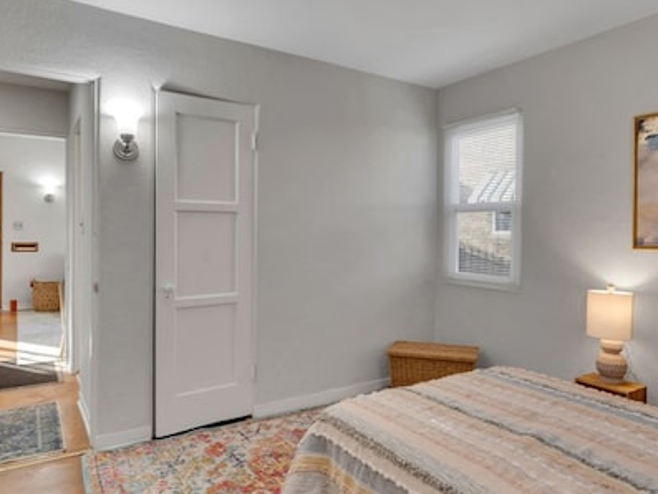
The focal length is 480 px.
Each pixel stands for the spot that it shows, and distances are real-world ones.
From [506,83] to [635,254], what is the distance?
1635mm

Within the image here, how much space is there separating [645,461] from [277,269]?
8.55ft

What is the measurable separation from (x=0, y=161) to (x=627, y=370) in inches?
361

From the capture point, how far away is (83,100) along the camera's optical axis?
3.64 m

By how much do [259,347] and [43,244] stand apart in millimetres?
6736

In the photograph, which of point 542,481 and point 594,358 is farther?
point 594,358

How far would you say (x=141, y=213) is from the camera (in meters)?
3.08

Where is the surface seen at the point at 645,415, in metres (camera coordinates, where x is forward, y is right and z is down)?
(1.74, 1.23, 0.65)

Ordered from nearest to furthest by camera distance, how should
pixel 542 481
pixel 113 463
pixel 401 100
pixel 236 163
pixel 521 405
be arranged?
pixel 542 481
pixel 521 405
pixel 113 463
pixel 236 163
pixel 401 100

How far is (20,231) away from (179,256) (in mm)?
6677

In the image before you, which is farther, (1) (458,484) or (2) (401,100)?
(2) (401,100)

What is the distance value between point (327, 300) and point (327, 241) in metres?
0.47

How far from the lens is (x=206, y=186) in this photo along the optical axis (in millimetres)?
3281

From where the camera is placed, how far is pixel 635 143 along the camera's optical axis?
110 inches

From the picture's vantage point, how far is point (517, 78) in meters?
3.53

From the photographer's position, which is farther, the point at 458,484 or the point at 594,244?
the point at 594,244

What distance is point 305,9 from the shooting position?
2.86 metres

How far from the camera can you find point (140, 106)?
3077 mm

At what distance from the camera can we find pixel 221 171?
333 centimetres

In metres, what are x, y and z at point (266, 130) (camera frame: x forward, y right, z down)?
(3.49, -0.44, -0.84)

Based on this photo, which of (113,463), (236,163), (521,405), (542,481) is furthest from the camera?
(236,163)

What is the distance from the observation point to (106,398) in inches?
118

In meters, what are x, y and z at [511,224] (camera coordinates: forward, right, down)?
(3.63, 1.44, -0.17)
